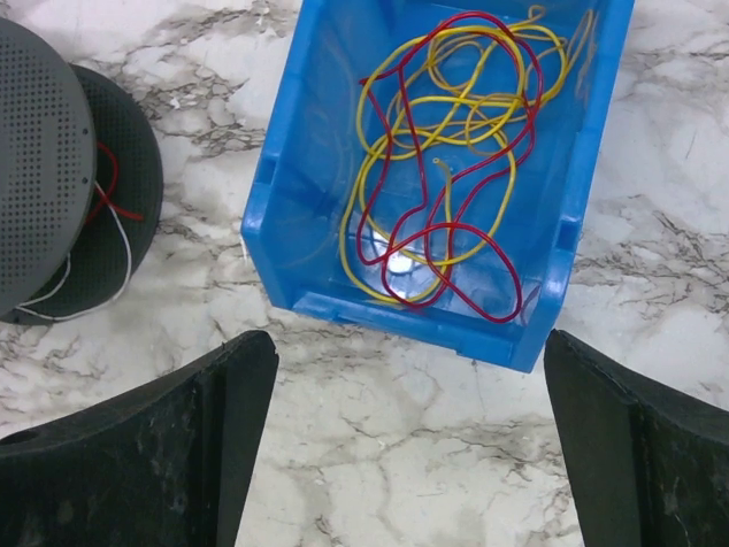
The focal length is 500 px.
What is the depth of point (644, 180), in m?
0.321
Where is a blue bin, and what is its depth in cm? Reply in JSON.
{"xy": [352, 31], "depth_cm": 27.8}
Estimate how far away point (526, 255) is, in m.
0.321
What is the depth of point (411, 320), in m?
0.276
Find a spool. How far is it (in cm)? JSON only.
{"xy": [27, 109], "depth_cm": 30.1}
